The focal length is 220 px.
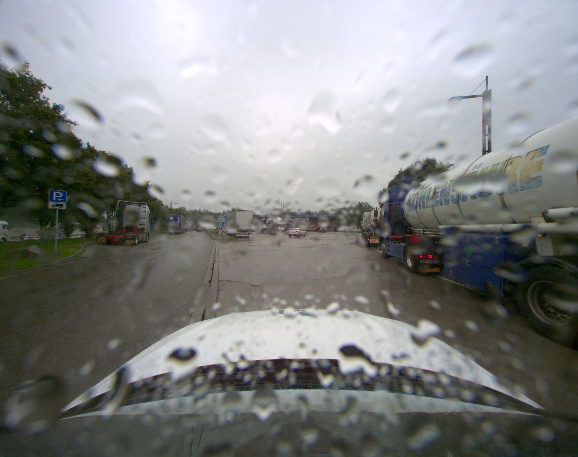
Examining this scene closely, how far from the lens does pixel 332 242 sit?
21.5 metres

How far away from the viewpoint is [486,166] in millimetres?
4448

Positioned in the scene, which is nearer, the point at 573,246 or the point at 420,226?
the point at 573,246

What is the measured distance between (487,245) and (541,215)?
1093mm

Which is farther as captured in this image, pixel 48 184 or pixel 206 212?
pixel 206 212

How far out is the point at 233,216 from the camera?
102 feet

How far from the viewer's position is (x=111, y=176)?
21.4 m

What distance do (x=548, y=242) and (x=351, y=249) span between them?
38.0 feet

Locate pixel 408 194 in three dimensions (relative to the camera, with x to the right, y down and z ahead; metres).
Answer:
(4.48, -1.26, 8.38)

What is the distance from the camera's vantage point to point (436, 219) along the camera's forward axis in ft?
21.1

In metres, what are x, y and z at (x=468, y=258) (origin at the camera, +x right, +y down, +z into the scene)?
(3.76, 0.65, 4.63)

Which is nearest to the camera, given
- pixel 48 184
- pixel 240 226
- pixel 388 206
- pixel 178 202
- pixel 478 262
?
pixel 478 262

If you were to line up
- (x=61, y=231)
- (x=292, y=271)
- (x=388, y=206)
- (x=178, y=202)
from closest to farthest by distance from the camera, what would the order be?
(x=292, y=271), (x=388, y=206), (x=61, y=231), (x=178, y=202)

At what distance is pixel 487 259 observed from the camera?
420 centimetres

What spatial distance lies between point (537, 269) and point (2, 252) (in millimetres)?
19581

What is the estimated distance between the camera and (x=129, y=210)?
20.8m

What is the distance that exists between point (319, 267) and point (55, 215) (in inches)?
902

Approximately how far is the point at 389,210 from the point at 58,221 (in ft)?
83.3

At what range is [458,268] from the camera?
197 inches

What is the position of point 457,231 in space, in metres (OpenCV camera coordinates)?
(3.99, 0.11, 5.23)

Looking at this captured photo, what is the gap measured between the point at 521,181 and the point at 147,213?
25.7m

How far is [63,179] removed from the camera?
43.8ft

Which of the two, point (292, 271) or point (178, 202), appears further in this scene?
point (178, 202)
